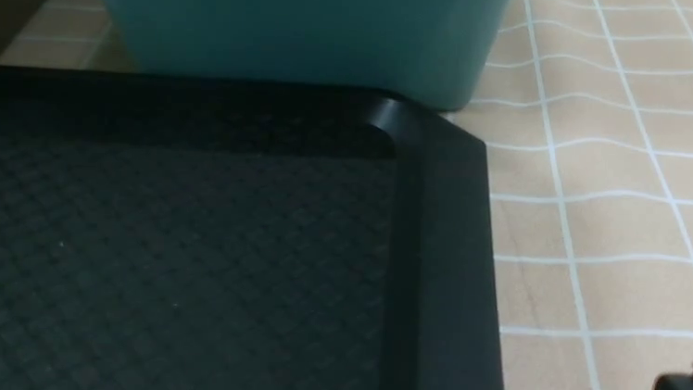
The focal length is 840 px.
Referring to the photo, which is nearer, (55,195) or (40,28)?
(55,195)

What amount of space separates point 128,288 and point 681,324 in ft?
0.666

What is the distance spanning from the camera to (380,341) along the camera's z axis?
289 mm

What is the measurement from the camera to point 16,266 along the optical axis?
1.065 feet

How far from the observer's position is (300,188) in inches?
14.15

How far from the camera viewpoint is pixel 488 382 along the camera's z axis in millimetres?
246

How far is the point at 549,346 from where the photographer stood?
29.3 cm

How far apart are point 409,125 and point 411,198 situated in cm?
4.5

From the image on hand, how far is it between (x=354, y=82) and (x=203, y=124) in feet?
0.241

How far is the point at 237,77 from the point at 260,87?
17 mm

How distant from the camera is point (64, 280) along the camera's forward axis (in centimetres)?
31.8

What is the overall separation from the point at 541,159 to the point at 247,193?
0.134 m

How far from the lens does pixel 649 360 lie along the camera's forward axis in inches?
11.26

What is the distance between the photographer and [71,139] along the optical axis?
1.277 feet

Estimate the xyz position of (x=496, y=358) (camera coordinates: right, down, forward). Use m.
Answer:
(0.046, 0.050, 0.254)

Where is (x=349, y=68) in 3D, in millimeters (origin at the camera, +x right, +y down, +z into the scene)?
(2, -60, 397)

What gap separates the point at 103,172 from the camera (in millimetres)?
370

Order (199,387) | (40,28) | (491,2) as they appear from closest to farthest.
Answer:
1. (199,387)
2. (491,2)
3. (40,28)

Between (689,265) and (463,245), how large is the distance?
98mm

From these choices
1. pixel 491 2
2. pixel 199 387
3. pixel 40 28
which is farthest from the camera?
pixel 40 28

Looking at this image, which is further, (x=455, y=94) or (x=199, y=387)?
(x=455, y=94)

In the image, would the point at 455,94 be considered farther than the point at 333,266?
Yes

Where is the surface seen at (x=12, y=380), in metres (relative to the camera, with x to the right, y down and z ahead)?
(-0.108, 0.060, 0.281)
